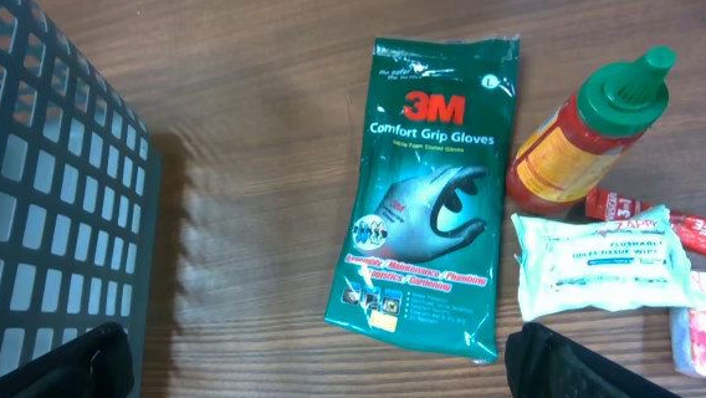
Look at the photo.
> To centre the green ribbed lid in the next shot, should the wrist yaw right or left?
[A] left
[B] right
B
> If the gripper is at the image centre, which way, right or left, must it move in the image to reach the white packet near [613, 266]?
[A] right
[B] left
A
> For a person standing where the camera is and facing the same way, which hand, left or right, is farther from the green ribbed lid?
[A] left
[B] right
A
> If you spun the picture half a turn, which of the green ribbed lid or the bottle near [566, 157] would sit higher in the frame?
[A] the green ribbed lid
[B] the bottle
B
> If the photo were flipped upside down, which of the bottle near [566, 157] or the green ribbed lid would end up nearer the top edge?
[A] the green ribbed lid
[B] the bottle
B
